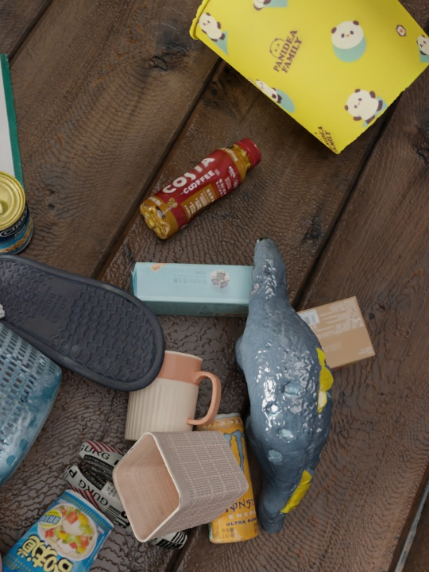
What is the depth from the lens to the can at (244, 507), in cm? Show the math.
Edges: (226, 413), (233, 543)
Physical span across the view ≈ 15.5 cm
Span in the image = sqrt((233 - 226)^2 + (543 - 413)^2) = 130 px
Focal length ≈ 730 px
Depth = focal length * physical span / span in the image = 730 * 15.5 / 130 = 87.0 cm
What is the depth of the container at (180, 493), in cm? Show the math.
Edges: (120, 500), (234, 456)
Physical span across the view ≈ 13.4 cm
Span in the image = sqrt((234 - 120)^2 + (500 - 456)^2) = 122 px
Depth = focal length * physical span / span in the image = 730 * 13.4 / 122 = 80.2 cm
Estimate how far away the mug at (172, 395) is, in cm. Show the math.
Edges: (128, 395), (220, 395)
Physical span across the view ≈ 10.9 cm
Span in the image = 220 - 128 = 92 px
Depth = focal length * physical span / span in the image = 730 * 10.9 / 92 = 86.5 cm
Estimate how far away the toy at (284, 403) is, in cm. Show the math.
Edges: (260, 239), (297, 504)
Physical span across the view ≈ 30.5 cm
Span in the image = sqrt((297 - 260)^2 + (504 - 239)^2) = 268 px
Depth = focal length * physical span / span in the image = 730 * 30.5 / 268 = 83.1 cm
